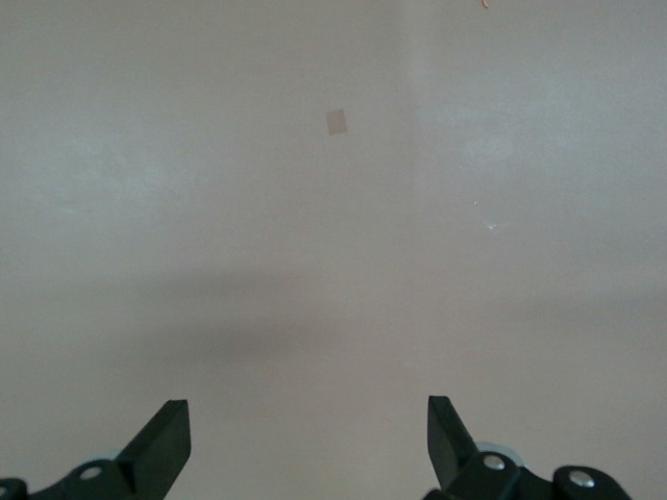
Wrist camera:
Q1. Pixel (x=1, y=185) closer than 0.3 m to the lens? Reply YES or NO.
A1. NO

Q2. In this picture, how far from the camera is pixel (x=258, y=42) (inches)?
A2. The depth is 20.2 in.

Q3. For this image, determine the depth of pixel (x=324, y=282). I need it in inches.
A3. I'd estimate 21.8 in.

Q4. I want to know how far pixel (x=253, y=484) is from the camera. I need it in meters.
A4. It's roughly 0.604 m from the lens.

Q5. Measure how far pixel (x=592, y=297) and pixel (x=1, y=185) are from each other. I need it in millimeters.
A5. Approximately 823 mm.

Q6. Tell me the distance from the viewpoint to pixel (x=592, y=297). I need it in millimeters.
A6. 539 mm.

